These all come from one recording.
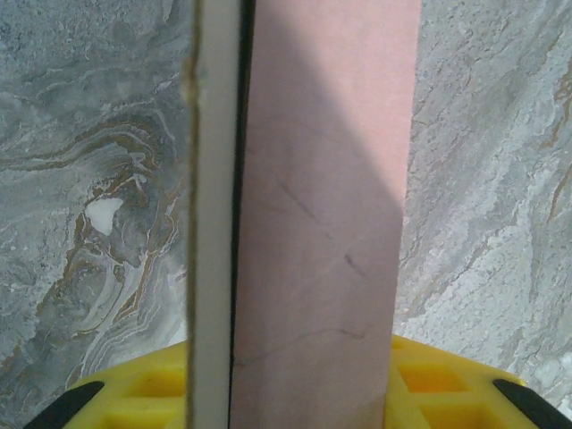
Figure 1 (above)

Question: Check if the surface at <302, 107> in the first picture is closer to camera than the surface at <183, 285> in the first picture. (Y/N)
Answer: Y.

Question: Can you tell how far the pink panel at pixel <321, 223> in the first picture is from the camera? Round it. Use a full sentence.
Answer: The pink panel at pixel <321, 223> in the first picture appears at a camera distance of 0.06 metres.

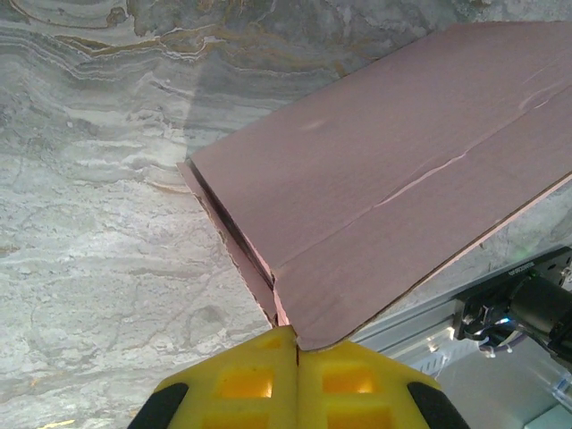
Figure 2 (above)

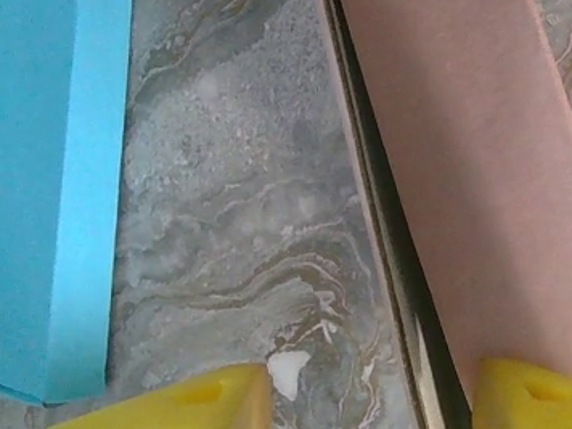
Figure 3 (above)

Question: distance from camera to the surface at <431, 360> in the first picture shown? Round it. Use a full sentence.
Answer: The distance between the lens and the surface at <431, 360> in the first picture shown is 0.07 metres.

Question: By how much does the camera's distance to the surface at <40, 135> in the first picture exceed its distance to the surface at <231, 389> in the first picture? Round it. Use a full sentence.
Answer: The surface at <40, 135> in the first picture sits deeper in the scene than the surface at <231, 389> in the first picture, by 0.12 metres.

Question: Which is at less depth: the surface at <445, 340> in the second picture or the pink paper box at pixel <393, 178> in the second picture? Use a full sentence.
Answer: Out of the surface at <445, 340> in the second picture and the pink paper box at pixel <393, 178> in the second picture, closest to the camera is the pink paper box at pixel <393, 178> in the second picture.

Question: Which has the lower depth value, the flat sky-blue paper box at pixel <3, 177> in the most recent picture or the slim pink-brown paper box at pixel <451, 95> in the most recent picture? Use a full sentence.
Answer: Between the slim pink-brown paper box at pixel <451, 95> in the most recent picture and the flat sky-blue paper box at pixel <3, 177> in the most recent picture, the nearer to the camera turns out to be the slim pink-brown paper box.

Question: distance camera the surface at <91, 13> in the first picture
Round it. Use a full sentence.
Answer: The picture puts the surface at <91, 13> in the first picture at a depth of 0.19 metres.

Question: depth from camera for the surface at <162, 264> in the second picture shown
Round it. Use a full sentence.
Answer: The surface at <162, 264> in the second picture shown is at a depth of 0.22 metres.

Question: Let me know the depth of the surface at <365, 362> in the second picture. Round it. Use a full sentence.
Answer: The camera depth at the surface at <365, 362> in the second picture is 0.07 metres.

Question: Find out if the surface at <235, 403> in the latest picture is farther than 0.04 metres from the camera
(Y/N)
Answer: Y.

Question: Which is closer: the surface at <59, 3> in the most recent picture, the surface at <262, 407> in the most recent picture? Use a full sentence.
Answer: Depth-wise, of the surface at <59, 3> in the most recent picture and the surface at <262, 407> in the most recent picture, the nearer is the surface at <262, 407> in the most recent picture.

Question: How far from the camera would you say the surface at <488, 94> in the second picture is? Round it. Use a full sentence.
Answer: The depth of the surface at <488, 94> in the second picture is 0.14 metres.

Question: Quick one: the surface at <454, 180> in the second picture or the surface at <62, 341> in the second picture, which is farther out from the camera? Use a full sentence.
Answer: Of the surface at <62, 341> in the second picture and the surface at <454, 180> in the second picture, the camera is farther from the surface at <62, 341> in the second picture.

